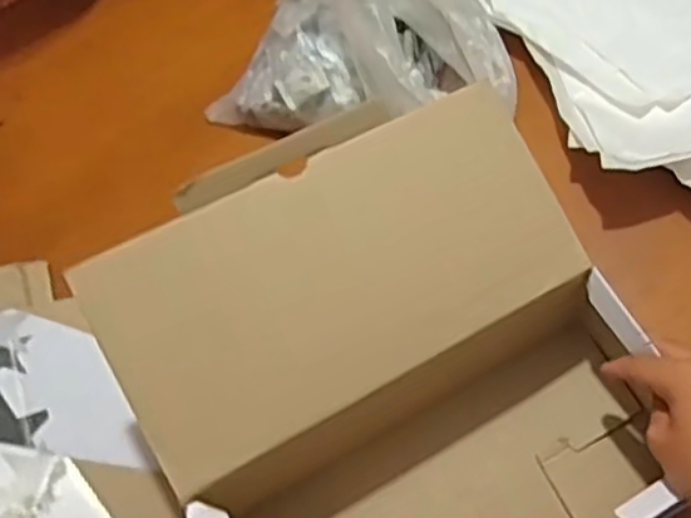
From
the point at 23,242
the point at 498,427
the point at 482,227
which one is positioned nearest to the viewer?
the point at 482,227

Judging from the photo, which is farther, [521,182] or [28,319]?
[28,319]

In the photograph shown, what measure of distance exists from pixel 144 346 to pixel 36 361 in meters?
0.18

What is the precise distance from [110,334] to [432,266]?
0.602 ft

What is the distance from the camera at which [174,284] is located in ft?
1.62

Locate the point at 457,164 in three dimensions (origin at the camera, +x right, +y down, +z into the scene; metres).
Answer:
(0.072, -0.060, 0.504)

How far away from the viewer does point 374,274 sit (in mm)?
496

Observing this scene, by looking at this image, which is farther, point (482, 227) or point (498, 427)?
point (498, 427)

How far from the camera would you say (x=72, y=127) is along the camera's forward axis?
2.610ft

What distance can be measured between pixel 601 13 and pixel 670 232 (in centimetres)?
21.9

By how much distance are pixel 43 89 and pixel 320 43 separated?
27.9 cm

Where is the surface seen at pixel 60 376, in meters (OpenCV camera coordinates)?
(-0.191, 0.082, 0.637)

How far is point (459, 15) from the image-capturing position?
651 mm

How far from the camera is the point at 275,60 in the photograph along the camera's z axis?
2.278 ft

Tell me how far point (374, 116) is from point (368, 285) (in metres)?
0.11

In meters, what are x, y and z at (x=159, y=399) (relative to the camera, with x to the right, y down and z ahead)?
(-0.098, 0.078, 0.494)

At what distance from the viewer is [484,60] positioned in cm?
64.8

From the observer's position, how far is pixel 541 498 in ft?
1.76

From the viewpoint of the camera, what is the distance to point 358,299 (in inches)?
19.48

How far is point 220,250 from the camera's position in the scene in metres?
0.50

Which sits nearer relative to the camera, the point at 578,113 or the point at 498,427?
the point at 498,427

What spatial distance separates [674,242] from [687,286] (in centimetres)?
3.8

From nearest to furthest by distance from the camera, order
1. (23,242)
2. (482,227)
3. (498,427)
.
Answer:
(482,227), (498,427), (23,242)
